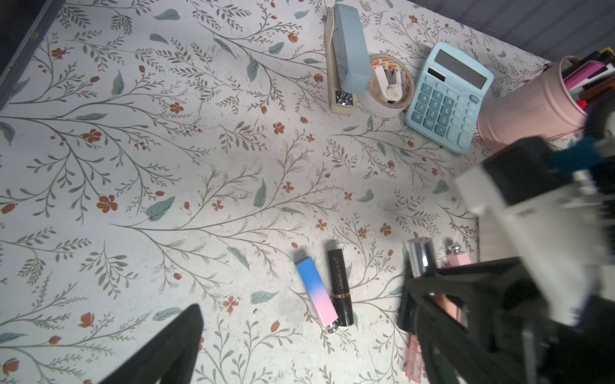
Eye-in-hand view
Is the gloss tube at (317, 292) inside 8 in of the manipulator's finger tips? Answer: yes
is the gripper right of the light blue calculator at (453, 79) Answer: no
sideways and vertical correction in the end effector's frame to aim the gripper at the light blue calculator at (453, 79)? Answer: The in-plane displacement from the gripper axis to the light blue calculator at (453, 79) amounts to 24.5 cm right and 8.3 cm up.
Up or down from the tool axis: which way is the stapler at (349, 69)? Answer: In the gripper's own frame, pointing straight at the stapler at (349, 69) requires the gripper to move up.
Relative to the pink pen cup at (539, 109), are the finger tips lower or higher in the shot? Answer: In the shot, the finger tips appear lower than the pink pen cup at (539, 109).
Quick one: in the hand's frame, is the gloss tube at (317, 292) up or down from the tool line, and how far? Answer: The TCP, moving up or down in the end effector's frame to center on the gloss tube at (317, 292), needs to go 11.1 cm down.
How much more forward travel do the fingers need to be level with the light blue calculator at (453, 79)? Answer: It's 33.8 cm.
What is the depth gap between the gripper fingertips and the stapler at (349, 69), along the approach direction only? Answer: The stapler at (349, 69): 23.6 cm.
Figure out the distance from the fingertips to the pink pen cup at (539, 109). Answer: The fingertips are 41.9 cm from the pink pen cup at (539, 109).
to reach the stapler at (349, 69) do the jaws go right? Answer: yes
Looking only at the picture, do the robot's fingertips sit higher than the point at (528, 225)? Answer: No.
